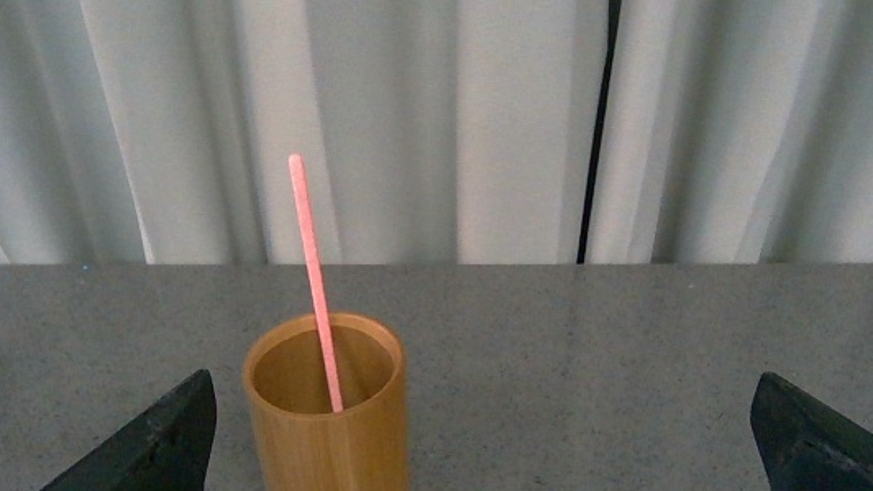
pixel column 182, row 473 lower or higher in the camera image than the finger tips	lower
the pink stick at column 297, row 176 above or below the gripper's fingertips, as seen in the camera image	above
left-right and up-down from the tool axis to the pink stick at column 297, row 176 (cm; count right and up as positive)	(-7.3, -7.4)
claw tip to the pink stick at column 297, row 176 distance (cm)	26.5
